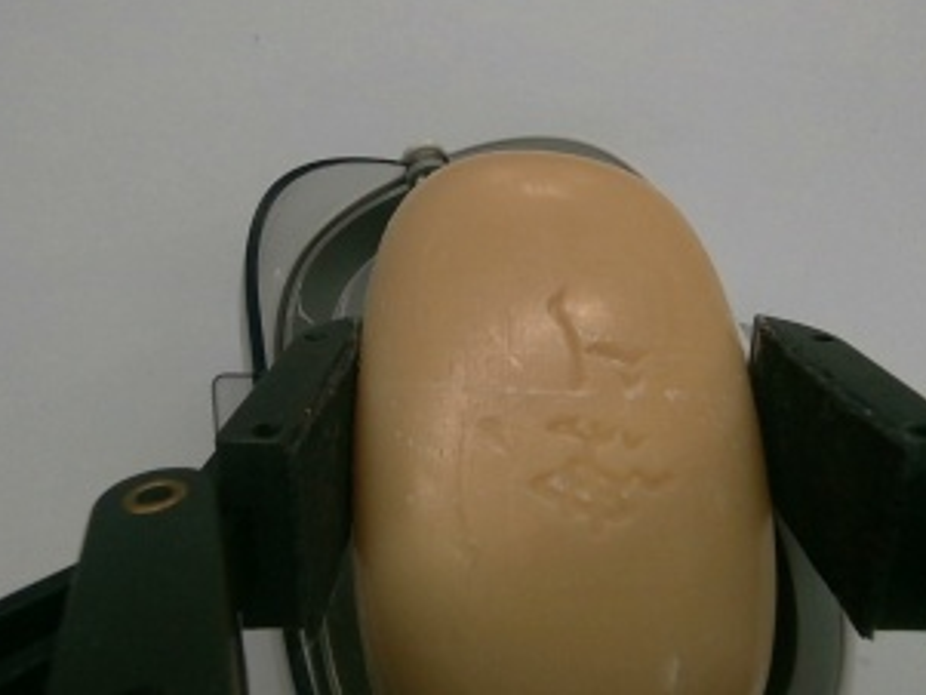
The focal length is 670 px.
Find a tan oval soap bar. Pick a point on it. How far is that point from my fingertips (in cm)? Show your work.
Where the fingertips would meet: pixel (546, 370), depth: about 11.4 cm
Tan oval soap bar: pixel (564, 502), depth: about 7.8 cm
Ahead = object depth - fingertip depth = 7.8 - 11.4 = -3.6 cm
Right of the fingertips: about -0.1 cm
Down from the fingertips: about 1.3 cm
Total distance = sqrt(ahead^2 + right^2 + down^2) = sqrt((-3.6)^2 + (-0.1)^2 + 1.3^2) = 3.8 cm
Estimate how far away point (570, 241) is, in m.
0.094
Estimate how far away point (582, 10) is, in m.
0.247
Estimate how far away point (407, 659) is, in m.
0.076
